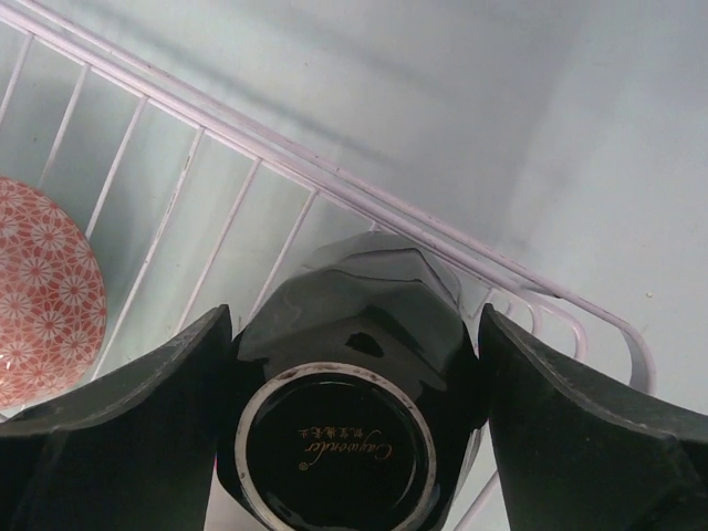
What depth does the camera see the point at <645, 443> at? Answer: 60 mm.
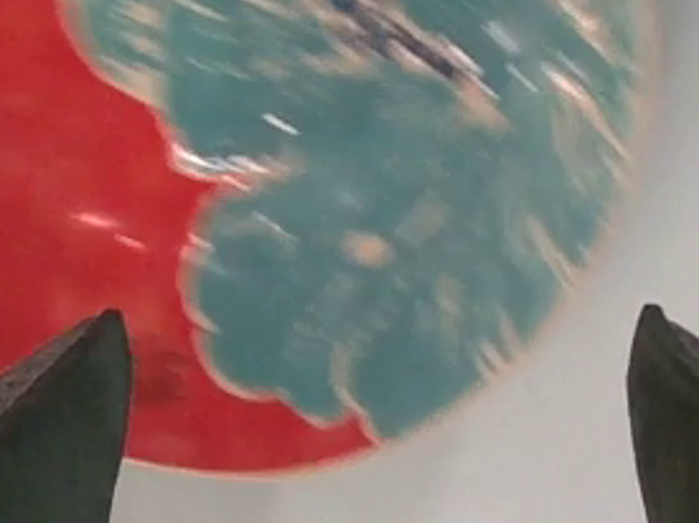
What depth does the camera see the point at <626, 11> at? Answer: 248 mm.
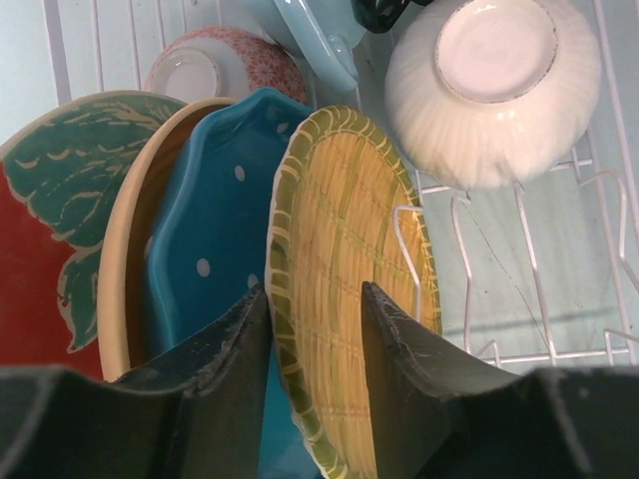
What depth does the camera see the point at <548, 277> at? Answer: 272 mm.
